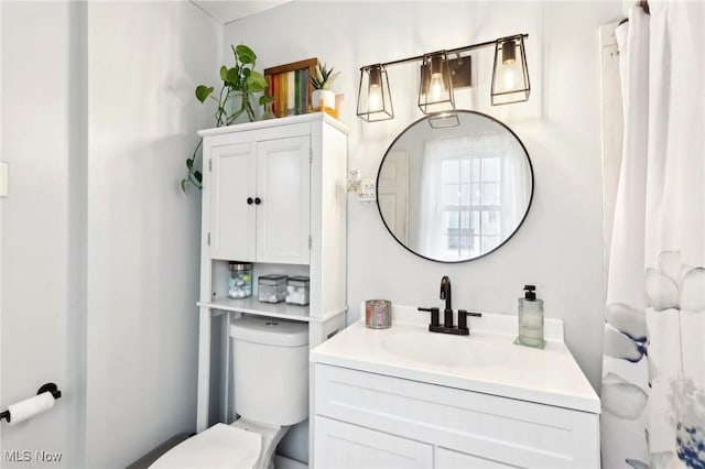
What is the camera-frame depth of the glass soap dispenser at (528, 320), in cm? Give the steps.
Opposite edges: (534, 285), (529, 346)
Actual span across the view ≈ 22.7 cm
Span in the image = √((534 - 529)² + (346 - 285)²) = 61 px
Focal length ≈ 350 px
Distance from the camera = focal length · actual span / span in the image = 350 · 22.7 / 61 = 130.2 cm
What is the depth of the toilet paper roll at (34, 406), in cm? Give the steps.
Opposite edges: (10, 417), (55, 398)
Actual span across the view ≈ 16.8 cm
Span in the image = √((55 - 10)² + (417 - 398)²) = 49 px
Distance from the camera = focal length · actual span / span in the image = 350 · 16.8 / 49 = 120.0 cm
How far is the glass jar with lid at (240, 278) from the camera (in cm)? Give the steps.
Opposite edges: (240, 261), (240, 299)
Actual span across the view ≈ 19.3 cm
Span in the image = 299 - 261 = 38 px
Distance from the camera = focal length · actual span / span in the image = 350 · 19.3 / 38 = 177.8 cm
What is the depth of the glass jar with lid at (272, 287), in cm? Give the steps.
Opposite edges: (257, 289), (286, 289)
Actual span across the view ≈ 14.3 cm
Span in the image = 286 - 257 = 29 px
Distance from the camera = focal length · actual span / span in the image = 350 · 14.3 / 29 = 172.6 cm
